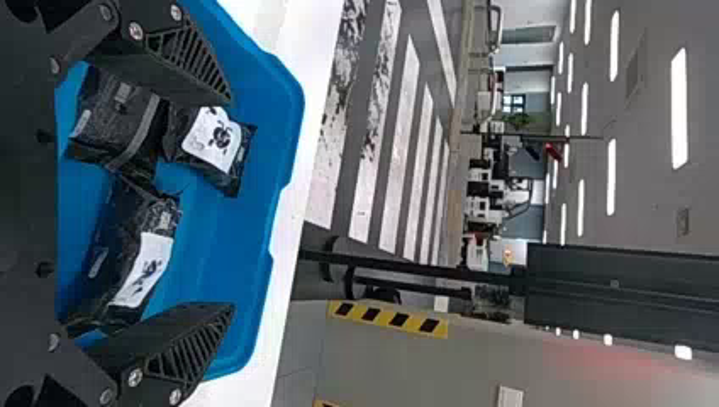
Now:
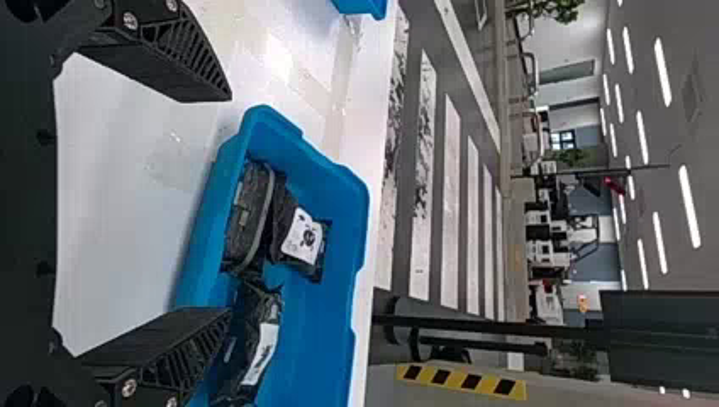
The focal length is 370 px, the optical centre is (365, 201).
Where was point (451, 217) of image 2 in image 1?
[399, 164]
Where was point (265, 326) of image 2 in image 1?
[149, 236]
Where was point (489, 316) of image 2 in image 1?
[422, 262]
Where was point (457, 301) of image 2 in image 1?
[394, 246]
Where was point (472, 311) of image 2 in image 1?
[407, 256]
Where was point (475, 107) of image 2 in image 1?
[436, 55]
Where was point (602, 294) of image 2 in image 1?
[529, 245]
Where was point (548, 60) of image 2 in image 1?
[513, 19]
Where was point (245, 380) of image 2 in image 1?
[116, 300]
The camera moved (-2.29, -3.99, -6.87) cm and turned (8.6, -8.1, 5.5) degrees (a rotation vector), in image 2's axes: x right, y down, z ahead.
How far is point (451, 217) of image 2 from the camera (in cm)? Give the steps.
Match in image 1: (399, 164)
Lens distortion: small
Corrected for the turn = (399, 164) rotated by (-8.6, 8.1, -5.5) degrees = (451, 214)
Disparity in y = 214 - 217 = -3 px, too small to triangulate
Depth ~ 384.5 cm
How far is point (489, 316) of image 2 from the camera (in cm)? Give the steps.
Match in image 1: (422, 262)
Lens distortion: small
Corrected for the turn = (422, 262) rotated by (-8.6, 8.1, -5.5) degrees = (489, 315)
Disparity in y = 315 - 316 = -1 px, too small to triangulate
Depth ~ 514.6 cm
